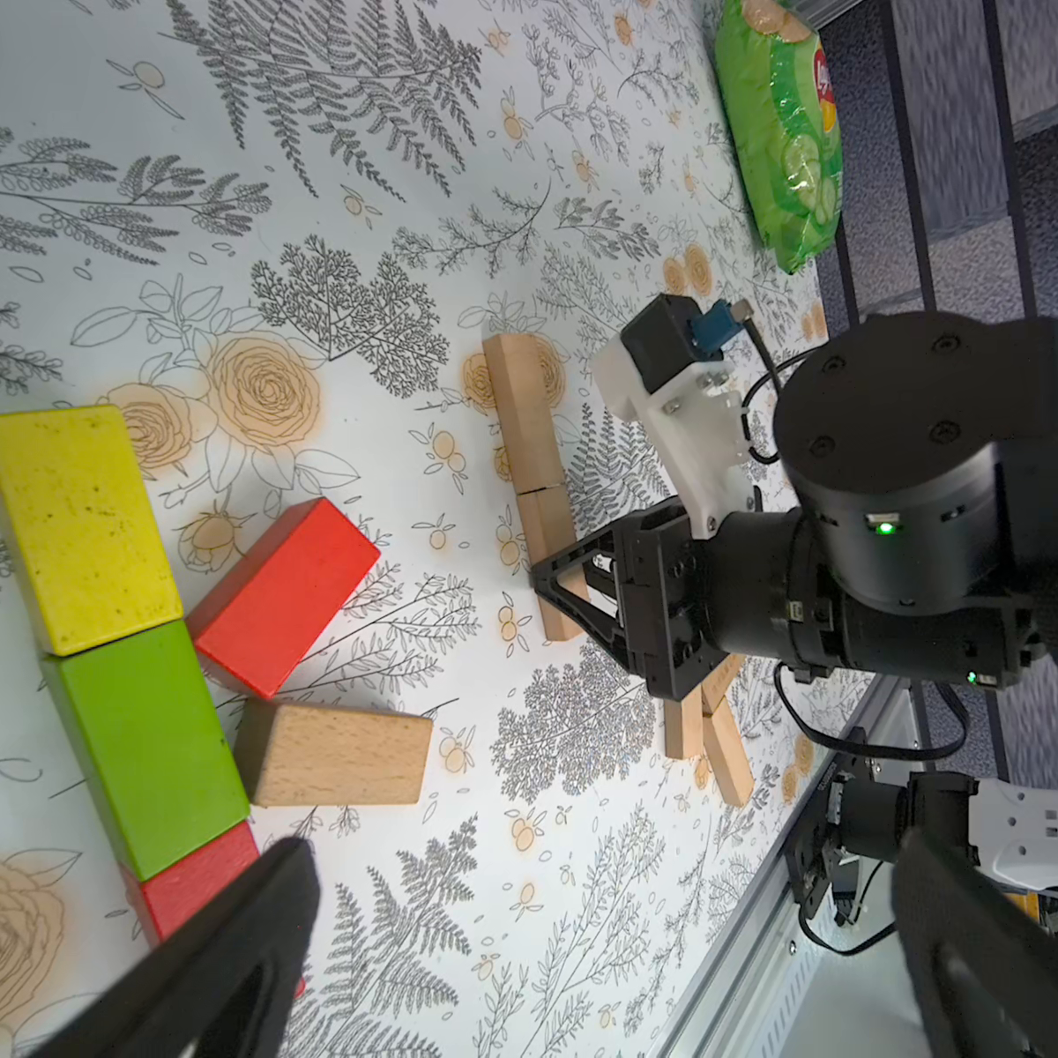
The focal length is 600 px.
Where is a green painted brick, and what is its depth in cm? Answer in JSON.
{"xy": [131, 696], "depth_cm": 16.2}
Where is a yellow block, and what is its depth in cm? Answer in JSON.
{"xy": [55, 460], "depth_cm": 15.4}
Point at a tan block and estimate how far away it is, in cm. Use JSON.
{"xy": [314, 755], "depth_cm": 19.6}
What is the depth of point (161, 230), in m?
0.202
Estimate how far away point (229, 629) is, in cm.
18.1
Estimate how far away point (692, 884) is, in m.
0.394
